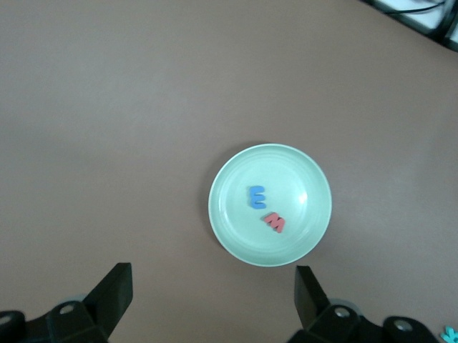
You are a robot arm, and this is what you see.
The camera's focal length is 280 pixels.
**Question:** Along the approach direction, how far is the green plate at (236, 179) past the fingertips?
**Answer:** That'd be 0.303 m.

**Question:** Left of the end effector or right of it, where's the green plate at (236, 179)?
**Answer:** Right.

